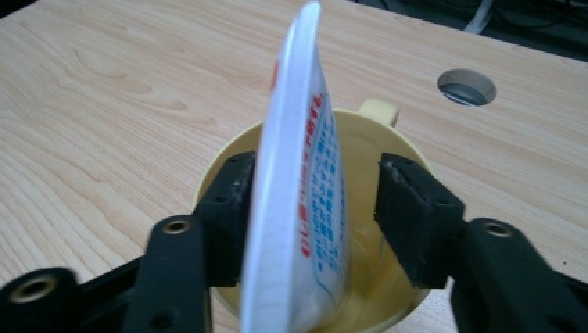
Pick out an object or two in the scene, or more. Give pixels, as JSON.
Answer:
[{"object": "yellow mug", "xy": [375, 305]}, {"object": "white printed tube", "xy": [298, 208]}]

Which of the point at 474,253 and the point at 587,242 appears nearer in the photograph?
the point at 474,253

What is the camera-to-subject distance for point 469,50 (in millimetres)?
300

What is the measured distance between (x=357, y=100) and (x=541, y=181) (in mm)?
150

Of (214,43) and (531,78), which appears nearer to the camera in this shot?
(531,78)

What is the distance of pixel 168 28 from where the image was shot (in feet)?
1.180

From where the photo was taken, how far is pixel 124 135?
26.4 centimetres

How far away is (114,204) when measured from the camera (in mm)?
225

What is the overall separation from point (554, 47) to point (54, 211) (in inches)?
71.45

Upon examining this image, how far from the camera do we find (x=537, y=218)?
197 millimetres

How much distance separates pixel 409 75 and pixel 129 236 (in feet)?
0.894

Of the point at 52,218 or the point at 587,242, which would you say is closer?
the point at 587,242

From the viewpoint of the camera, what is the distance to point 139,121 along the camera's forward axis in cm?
27.3

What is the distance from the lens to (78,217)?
0.725 feet

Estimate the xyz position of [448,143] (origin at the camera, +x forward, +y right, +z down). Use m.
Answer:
(0.237, 0.122, -0.018)

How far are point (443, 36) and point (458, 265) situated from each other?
1.034ft

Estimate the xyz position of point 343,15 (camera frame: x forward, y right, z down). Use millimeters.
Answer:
(349, 58, -175)

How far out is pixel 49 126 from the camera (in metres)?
0.277
